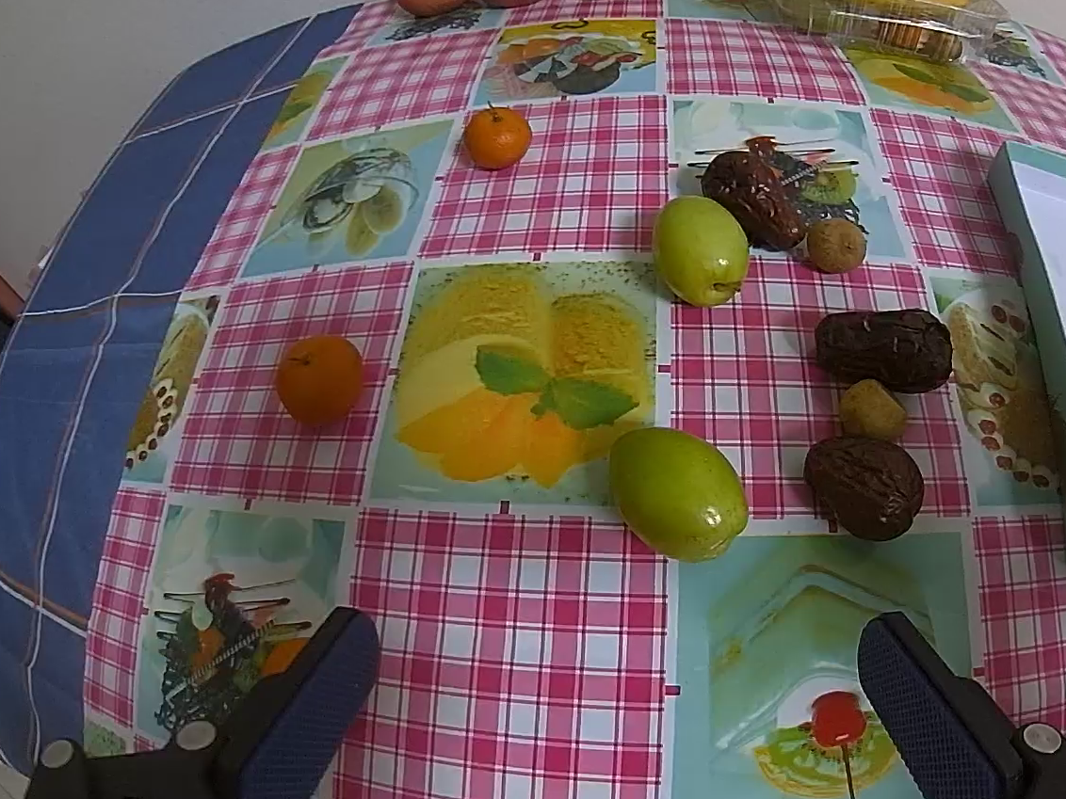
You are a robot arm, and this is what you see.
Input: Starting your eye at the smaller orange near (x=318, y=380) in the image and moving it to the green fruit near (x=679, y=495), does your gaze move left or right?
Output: right
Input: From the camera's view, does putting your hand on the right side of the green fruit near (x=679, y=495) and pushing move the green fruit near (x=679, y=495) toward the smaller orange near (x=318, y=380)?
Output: yes
